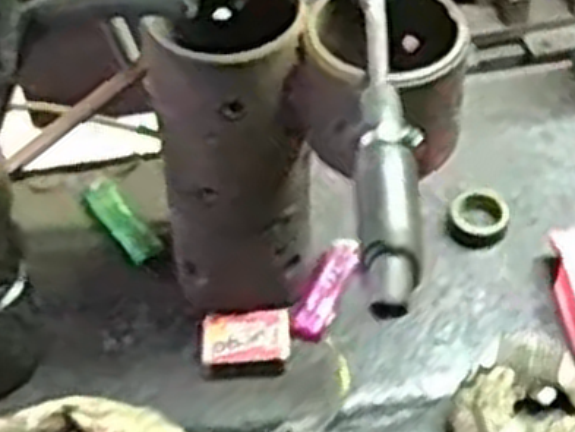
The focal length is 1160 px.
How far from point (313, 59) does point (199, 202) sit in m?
0.131

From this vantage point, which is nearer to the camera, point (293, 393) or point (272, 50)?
point (272, 50)

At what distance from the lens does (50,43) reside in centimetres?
76.9

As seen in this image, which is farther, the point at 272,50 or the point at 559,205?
the point at 559,205

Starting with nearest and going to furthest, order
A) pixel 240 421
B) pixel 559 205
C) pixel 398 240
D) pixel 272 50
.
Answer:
pixel 398 240 → pixel 272 50 → pixel 240 421 → pixel 559 205

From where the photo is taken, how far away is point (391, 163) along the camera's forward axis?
539 mm

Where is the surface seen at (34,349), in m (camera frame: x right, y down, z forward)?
(-0.165, 0.088, 0.793)

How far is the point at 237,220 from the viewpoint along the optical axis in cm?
72.0

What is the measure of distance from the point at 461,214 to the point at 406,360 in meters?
0.120

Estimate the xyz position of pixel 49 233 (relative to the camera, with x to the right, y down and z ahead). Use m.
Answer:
(-0.166, 0.012, 0.840)

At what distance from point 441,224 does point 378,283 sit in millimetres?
337

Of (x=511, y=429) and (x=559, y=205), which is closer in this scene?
(x=511, y=429)

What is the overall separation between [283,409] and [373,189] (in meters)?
0.271

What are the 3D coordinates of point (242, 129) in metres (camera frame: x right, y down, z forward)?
(-0.025, -0.048, 0.659)

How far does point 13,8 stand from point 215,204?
0.186m

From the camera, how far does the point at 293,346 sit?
2.552 feet

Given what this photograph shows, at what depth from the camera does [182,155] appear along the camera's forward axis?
691mm

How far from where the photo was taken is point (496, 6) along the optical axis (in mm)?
1190

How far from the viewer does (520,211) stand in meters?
0.844

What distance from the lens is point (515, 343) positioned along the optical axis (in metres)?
0.763

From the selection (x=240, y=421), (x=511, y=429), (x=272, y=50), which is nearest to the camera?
(x=272, y=50)

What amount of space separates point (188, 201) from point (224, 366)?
112mm

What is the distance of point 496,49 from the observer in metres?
1.177
